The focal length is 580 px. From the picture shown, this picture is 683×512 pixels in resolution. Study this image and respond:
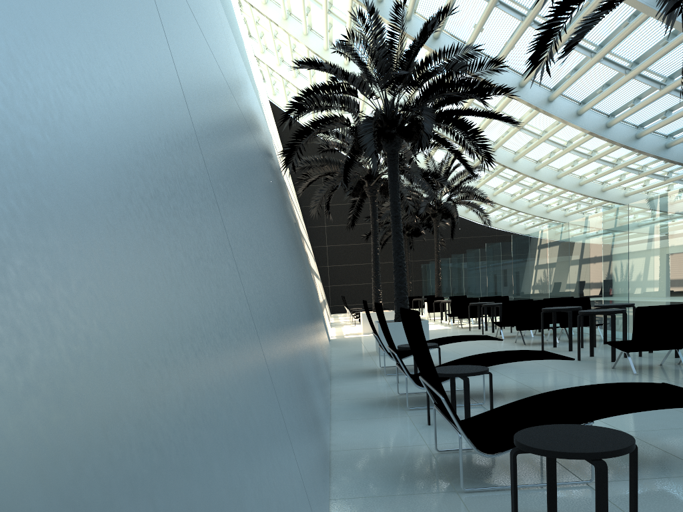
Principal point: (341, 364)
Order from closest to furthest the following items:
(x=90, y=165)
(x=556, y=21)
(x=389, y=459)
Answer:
(x=90, y=165) → (x=389, y=459) → (x=556, y=21)

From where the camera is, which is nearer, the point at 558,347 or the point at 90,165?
the point at 90,165

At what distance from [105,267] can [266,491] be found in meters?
1.01

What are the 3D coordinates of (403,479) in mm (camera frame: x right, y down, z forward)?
(425, 787, 3962)

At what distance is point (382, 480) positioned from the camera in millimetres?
3974

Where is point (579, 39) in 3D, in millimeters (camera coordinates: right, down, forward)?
(3234, -4415, 7908)

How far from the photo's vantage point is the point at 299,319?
576 cm

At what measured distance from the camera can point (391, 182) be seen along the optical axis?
11.7 metres

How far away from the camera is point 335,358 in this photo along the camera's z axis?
11.6 m

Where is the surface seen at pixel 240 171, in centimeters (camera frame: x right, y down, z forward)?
(-70, -135, 405)

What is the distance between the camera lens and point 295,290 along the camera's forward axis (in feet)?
21.4

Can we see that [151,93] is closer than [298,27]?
Yes

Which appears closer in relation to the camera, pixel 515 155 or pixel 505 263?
pixel 505 263

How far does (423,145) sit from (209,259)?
876 centimetres

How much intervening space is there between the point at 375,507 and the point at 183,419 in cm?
245

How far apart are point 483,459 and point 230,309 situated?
2784 mm

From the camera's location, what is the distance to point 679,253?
9687 mm

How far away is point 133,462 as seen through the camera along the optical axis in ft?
2.97

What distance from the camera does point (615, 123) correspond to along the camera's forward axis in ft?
55.4

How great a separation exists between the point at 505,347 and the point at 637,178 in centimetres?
1336

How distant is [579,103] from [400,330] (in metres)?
11.0

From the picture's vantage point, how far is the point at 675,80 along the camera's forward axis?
13851mm

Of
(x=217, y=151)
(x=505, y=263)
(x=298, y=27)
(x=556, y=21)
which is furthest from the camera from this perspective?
(x=298, y=27)
